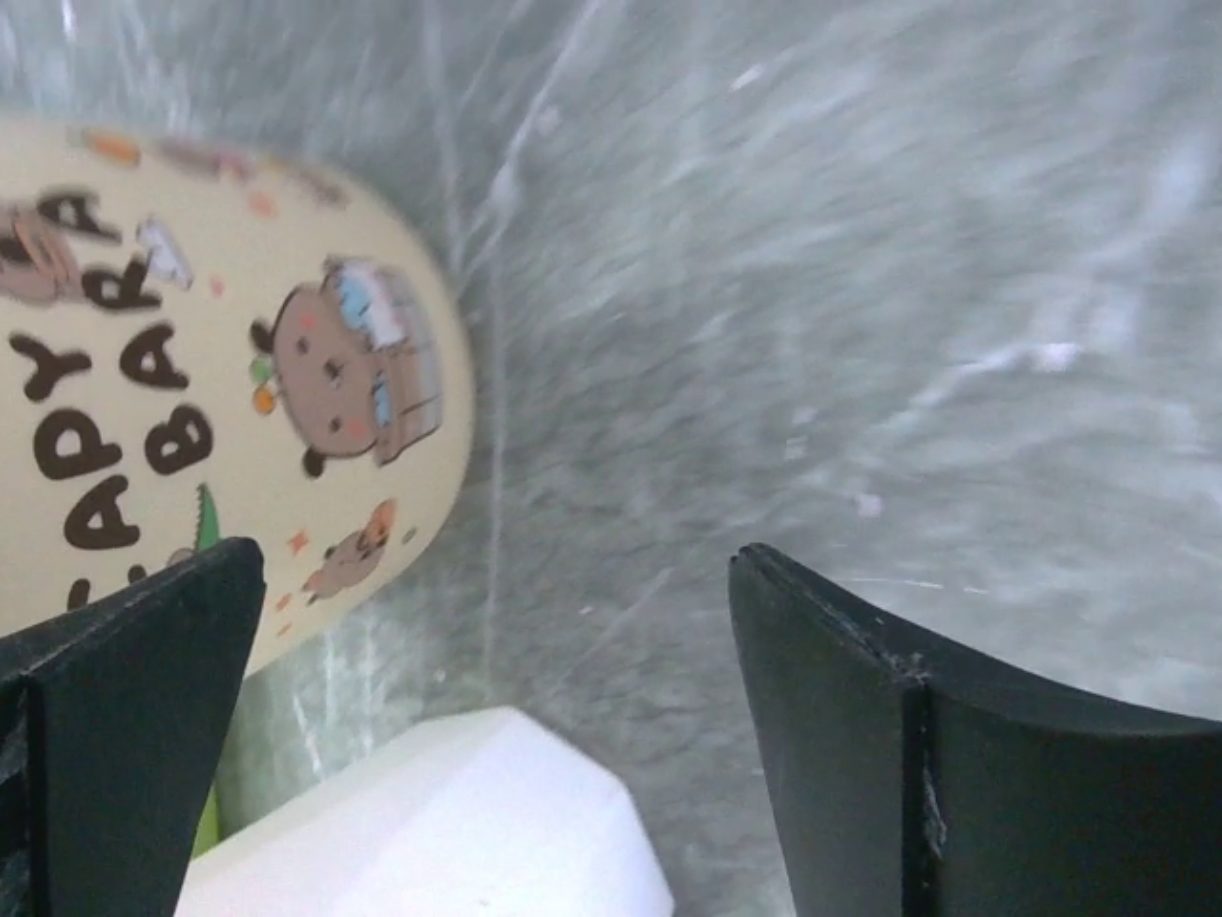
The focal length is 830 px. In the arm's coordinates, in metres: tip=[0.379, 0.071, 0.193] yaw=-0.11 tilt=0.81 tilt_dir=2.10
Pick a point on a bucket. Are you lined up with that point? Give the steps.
Bucket: at (92, 342)
Where the gripper would land, going straight down: (786, 398)
Gap right in the picture ≈ -0.118 m
Gap up in the picture ≈ 0.032 m
Picture right, in the arm's axes = (cos(yaw), sin(yaw)) = (cos(-0.11), sin(-0.11)) = (0.994, -0.110)
Picture up, in the arm's axes = (-sin(yaw), cos(yaw)) = (0.110, 0.994)
Move = gap right × picture right + gap up × picture up = -0.118 × (0.994, -0.110) + 0.032 × (0.110, 0.994) = (-0.114, 0.045) m
Goal = tip + move = (0.379, 0.071) + (-0.114, 0.045) = (0.265, 0.116) m
Length of the move = √((-0.114)² + 0.045²) = 0.123 m
Lined up (within 0.02 m)? 0.123 ≥ 0.02, so no
